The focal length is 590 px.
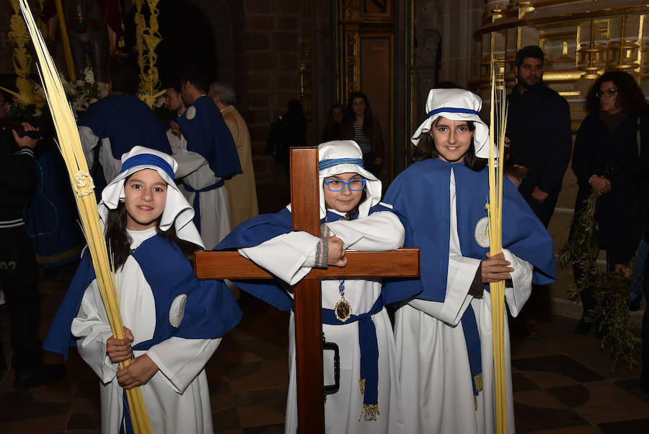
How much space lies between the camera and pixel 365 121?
7516 mm

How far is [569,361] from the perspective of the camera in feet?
13.6

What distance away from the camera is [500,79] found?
512 cm

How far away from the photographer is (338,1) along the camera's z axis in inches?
393

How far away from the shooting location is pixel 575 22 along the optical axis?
470 cm

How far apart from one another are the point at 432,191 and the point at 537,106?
7.39 ft

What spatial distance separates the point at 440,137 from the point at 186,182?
3.06 metres

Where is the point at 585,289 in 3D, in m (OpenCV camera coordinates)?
(2.02, 0.56, 4.58)

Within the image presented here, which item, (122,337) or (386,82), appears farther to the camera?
(386,82)

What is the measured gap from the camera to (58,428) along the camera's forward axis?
340 cm

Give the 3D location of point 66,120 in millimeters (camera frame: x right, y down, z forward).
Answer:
(-669, -249, 1535)

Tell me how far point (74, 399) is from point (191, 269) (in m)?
2.14

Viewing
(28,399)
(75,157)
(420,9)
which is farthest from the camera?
(420,9)

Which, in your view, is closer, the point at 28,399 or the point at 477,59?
the point at 28,399

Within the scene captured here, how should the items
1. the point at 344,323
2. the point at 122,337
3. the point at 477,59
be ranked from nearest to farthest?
the point at 122,337
the point at 344,323
the point at 477,59

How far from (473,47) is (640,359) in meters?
3.44

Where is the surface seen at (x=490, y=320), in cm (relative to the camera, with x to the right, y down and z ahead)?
(73, 45, 259)

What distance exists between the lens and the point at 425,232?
2.52 m

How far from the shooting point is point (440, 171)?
2.57m

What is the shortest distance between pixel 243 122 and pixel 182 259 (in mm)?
3674

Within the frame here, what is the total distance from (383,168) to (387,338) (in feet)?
20.7

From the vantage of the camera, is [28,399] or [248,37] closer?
[28,399]

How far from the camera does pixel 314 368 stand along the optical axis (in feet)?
6.10
